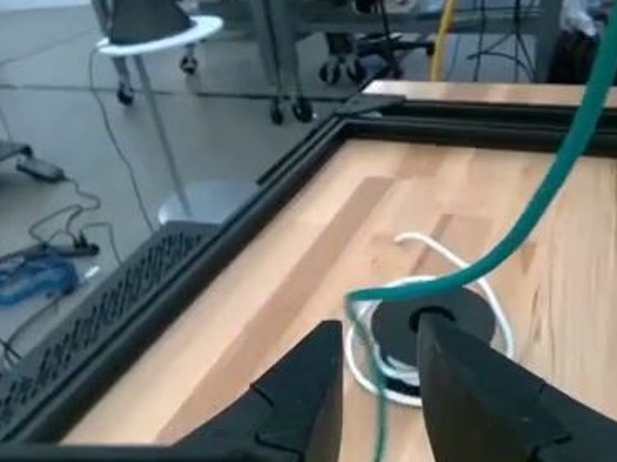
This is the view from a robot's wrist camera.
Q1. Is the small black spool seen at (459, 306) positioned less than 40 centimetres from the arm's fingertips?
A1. yes

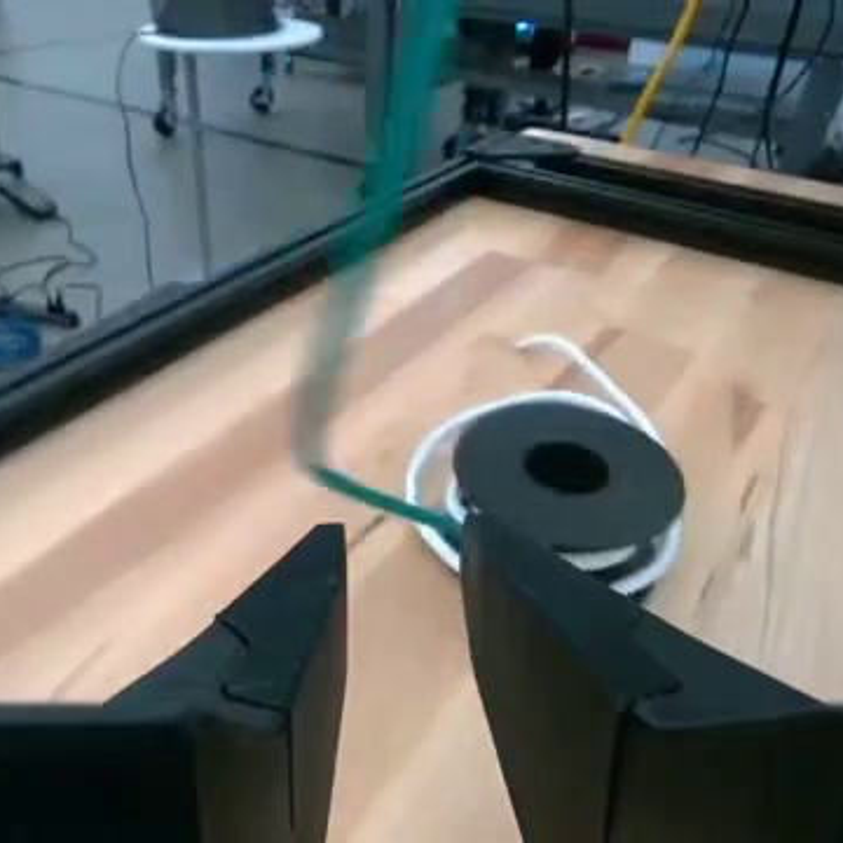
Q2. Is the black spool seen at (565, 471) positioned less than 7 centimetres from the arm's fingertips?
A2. no

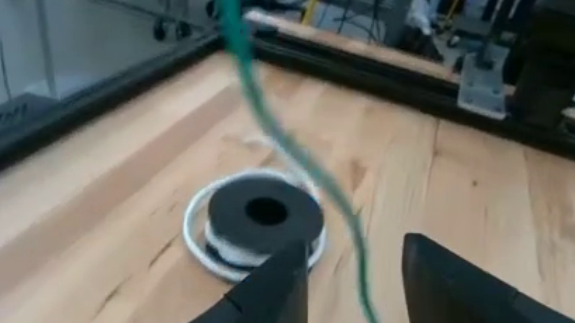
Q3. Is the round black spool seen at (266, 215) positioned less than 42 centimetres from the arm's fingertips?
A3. yes

